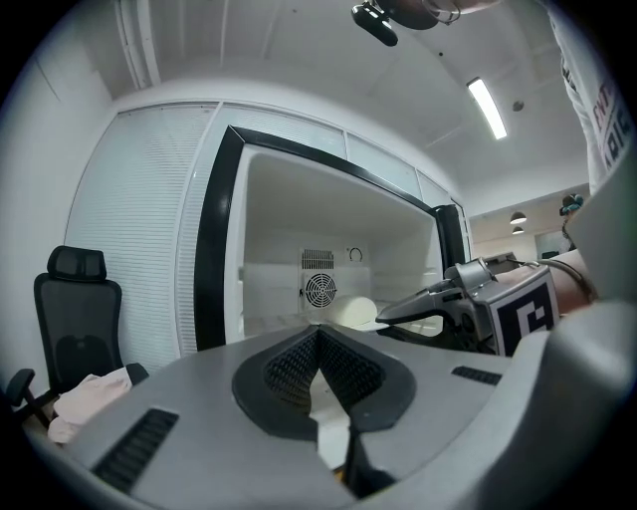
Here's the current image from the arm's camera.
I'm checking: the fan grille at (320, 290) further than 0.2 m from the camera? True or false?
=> True
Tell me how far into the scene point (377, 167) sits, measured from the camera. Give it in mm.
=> 1253 mm
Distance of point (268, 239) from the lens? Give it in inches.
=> 12.2 in
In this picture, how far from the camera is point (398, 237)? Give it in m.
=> 0.353 m
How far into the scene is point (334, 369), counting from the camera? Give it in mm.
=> 83 mm
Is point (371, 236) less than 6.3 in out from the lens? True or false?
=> False
